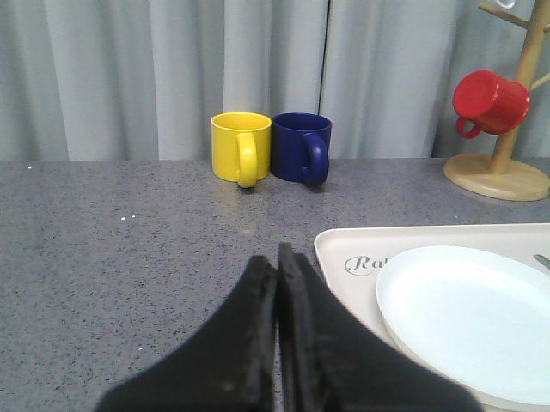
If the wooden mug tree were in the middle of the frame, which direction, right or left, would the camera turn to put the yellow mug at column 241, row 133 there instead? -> left
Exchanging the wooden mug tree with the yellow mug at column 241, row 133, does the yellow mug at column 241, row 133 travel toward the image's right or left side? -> right
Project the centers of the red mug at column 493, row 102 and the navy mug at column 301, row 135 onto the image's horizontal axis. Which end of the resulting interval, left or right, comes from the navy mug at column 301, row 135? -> left
